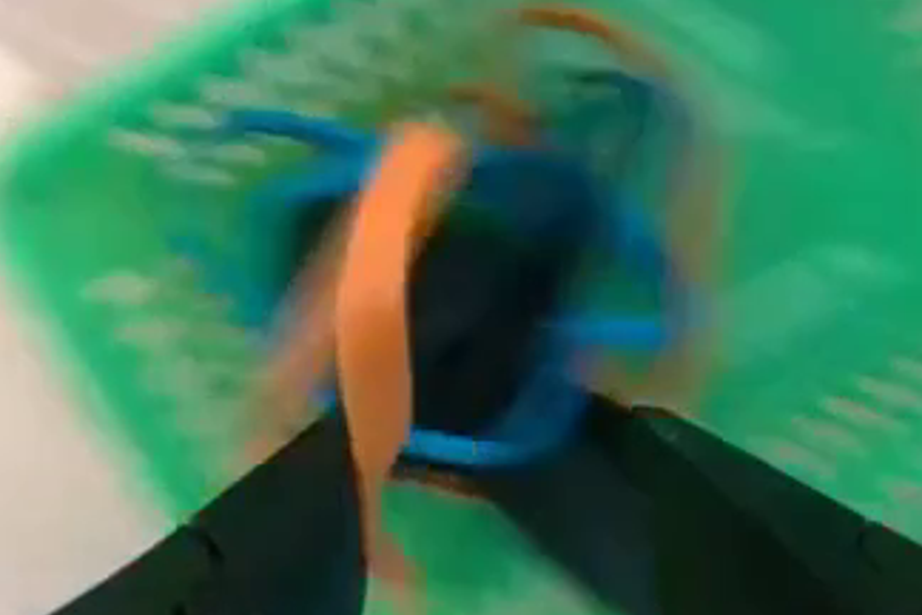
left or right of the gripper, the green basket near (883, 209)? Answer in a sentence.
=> With respect to the fingers, the green basket near (883, 209) is located on the right.
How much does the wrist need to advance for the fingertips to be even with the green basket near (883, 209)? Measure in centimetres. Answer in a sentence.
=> The axial distance from the jaws to the green basket near (883, 209) is 7.0 centimetres.
